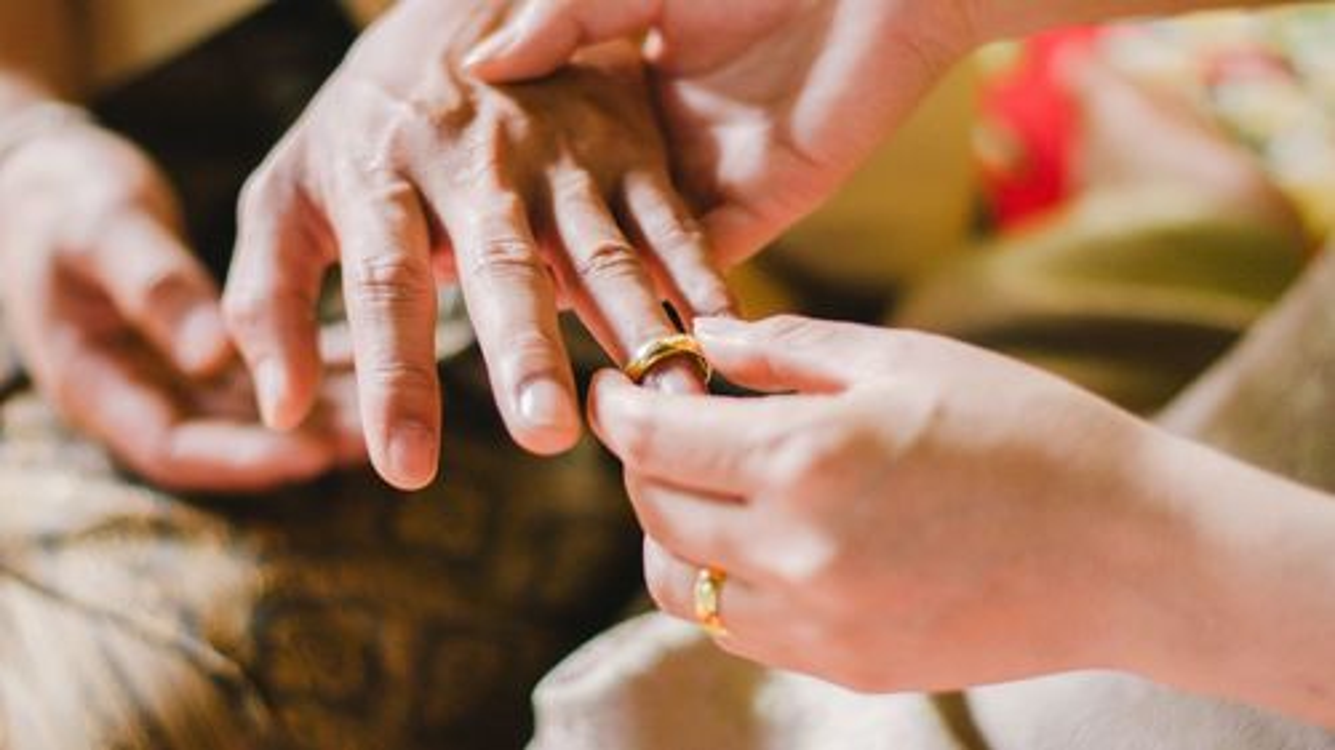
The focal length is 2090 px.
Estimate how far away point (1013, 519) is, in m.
0.473
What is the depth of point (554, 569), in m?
0.719
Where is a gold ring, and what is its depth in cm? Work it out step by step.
Location: (666, 353)
Edges: (626, 364), (703, 350)
Size in the image = √((703 - 626)² + (364 - 350)²) = 78 px
True size ≈ 2.0 cm
Depth = focal length · true size / size in the image = 2090 · 2.0 / 78 = 53.6 cm
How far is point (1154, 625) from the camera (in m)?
0.479
